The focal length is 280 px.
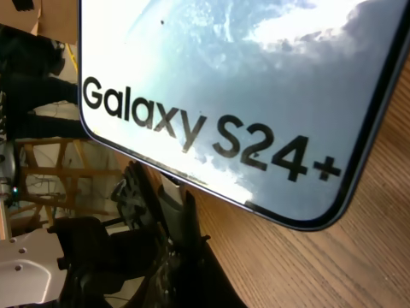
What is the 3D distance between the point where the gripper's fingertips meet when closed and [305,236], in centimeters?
22.1

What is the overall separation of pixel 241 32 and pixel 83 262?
12.19 inches

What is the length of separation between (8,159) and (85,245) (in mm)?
1816

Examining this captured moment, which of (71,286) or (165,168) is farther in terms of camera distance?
(71,286)

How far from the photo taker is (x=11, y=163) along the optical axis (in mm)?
1701

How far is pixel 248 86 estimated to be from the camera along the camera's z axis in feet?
0.177

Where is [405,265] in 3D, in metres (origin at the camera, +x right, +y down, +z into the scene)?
(0.159, 0.089, 0.226)

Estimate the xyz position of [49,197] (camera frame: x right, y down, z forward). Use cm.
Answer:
(-125.3, 34.8, 217.4)

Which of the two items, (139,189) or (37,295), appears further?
(139,189)

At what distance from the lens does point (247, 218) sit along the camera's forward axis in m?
0.332

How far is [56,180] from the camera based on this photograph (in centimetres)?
227.5

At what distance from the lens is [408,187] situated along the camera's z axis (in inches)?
8.89

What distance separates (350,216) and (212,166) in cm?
23.9

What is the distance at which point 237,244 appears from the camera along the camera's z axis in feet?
1.113

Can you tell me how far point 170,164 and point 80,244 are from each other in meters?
0.291

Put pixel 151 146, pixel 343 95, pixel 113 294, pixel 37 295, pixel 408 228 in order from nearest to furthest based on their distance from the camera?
pixel 343 95, pixel 151 146, pixel 408 228, pixel 37 295, pixel 113 294

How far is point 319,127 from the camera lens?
4.9 cm

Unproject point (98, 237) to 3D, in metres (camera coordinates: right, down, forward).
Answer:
(-0.127, 0.099, 0.325)

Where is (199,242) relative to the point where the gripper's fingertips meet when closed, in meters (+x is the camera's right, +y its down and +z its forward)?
(0.003, -0.009, -0.014)

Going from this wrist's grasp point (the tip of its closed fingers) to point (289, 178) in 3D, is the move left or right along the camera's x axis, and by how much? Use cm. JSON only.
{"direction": "right", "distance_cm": 2.0}

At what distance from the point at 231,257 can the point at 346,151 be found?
323 mm

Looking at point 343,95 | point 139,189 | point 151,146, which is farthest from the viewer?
point 139,189

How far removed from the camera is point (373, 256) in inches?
9.47

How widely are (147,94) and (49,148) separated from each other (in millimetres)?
2704

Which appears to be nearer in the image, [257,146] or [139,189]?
[257,146]

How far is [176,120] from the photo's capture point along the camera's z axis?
0.206 feet

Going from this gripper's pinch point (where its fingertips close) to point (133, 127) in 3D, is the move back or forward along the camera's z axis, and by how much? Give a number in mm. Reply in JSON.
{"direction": "back", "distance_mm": 26}
